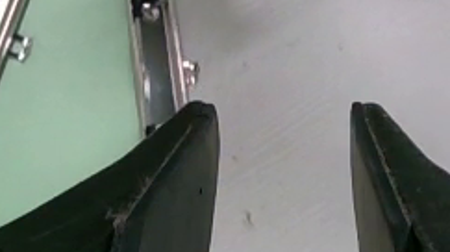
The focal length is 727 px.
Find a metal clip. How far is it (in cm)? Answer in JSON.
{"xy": [152, 63], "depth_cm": 41.2}
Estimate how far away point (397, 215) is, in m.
0.09
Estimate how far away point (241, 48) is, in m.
0.44
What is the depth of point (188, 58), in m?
0.43
